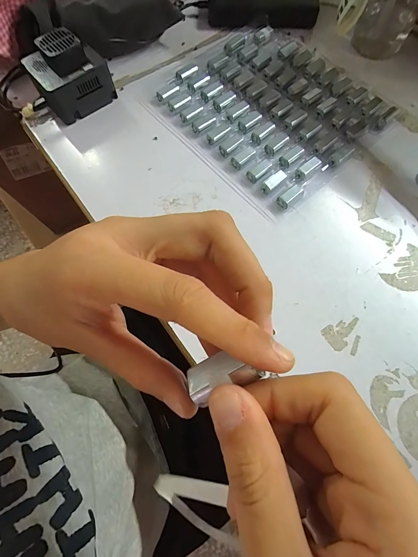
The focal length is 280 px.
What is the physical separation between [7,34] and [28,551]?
1.736 feet

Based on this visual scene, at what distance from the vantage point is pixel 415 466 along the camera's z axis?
0.732 feet

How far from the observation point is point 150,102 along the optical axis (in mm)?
362

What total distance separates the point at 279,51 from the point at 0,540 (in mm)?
558

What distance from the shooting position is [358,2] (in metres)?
0.334

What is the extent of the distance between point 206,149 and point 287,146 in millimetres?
94

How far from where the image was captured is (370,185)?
0.317m

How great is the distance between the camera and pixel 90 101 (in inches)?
13.49

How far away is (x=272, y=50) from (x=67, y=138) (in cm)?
29.7

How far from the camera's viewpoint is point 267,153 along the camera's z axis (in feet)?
1.058

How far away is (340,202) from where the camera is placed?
0.306m

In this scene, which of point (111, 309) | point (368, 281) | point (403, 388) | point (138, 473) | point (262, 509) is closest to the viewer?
point (262, 509)

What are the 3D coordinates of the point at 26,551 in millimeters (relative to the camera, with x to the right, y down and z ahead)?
(-111, 167, 172)

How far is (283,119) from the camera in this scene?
1.104 ft

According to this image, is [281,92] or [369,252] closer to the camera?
[369,252]

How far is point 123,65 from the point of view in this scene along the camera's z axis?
0.390m

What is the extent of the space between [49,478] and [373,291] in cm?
31.7

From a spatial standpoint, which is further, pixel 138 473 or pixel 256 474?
pixel 138 473

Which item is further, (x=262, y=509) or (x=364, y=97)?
(x=364, y=97)

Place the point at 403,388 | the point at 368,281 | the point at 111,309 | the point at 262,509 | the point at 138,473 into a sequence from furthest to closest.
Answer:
the point at 138,473
the point at 368,281
the point at 403,388
the point at 111,309
the point at 262,509

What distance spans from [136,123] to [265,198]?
0.198 m

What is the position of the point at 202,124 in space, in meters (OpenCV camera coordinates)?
(-0.008, -0.184, 0.337)

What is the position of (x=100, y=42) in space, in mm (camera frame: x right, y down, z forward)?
(-137, -297, 353)
